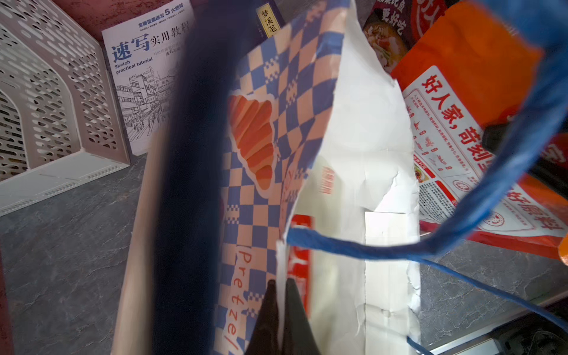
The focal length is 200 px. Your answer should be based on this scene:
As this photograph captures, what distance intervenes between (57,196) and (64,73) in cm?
21.2

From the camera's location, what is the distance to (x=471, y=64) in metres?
0.138

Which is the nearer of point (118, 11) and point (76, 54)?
point (76, 54)

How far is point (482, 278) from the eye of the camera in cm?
33.7

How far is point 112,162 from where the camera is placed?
34.1 centimetres

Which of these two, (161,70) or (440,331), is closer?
(440,331)

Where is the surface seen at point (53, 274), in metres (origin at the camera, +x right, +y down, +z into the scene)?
(-0.402, 0.162, 0.350)

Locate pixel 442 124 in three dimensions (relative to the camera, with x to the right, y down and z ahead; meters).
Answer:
(0.141, -0.042, 0.175)

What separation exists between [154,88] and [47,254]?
13.37 inches

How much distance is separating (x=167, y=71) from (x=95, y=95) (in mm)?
127

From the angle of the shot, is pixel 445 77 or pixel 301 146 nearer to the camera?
pixel 301 146

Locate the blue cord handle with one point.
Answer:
[354,249]

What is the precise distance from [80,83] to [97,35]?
0.181 metres

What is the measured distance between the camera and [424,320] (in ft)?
1.075

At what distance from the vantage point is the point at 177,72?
0.388m

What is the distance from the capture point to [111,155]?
0.338 meters

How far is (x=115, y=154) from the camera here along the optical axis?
0.346 m

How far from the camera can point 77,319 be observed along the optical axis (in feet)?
1.108
